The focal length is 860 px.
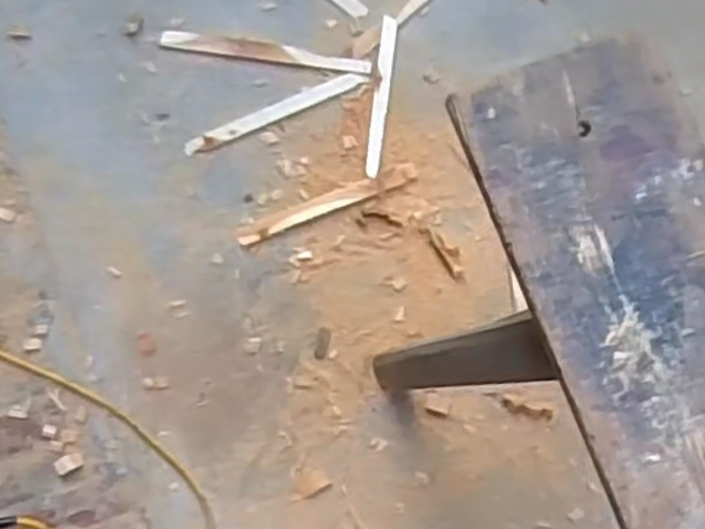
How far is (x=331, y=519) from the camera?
105.6 centimetres

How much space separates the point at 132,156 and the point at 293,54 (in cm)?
25.1

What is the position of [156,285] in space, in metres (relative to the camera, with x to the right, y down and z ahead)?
(-0.246, 0.026, 1.082)

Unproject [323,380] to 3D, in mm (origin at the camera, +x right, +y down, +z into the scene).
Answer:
(-37, 146, 1083)

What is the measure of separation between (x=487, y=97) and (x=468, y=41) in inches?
25.98

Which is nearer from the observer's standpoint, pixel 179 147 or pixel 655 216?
pixel 655 216

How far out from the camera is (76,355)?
1.06 metres

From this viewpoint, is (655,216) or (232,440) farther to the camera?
(232,440)

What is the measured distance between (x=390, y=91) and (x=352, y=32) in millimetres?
98

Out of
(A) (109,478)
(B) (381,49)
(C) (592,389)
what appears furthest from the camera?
(B) (381,49)

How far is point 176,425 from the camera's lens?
105.4 centimetres

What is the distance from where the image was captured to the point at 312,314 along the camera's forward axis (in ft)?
3.60

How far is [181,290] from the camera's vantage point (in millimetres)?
1082

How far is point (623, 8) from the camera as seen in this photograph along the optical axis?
1202 millimetres

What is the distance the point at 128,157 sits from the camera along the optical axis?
3.616 feet

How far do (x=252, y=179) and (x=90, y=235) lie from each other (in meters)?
0.22

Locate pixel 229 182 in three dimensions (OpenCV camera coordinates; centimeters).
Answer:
(-15.9, -10.6, 111.8)

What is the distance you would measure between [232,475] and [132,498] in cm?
12.3

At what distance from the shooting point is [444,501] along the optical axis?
107.2cm

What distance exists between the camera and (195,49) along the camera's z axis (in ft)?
3.76

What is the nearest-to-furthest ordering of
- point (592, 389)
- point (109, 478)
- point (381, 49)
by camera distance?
point (592, 389) < point (109, 478) < point (381, 49)

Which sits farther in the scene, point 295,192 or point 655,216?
point 295,192

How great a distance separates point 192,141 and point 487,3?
45.5 cm
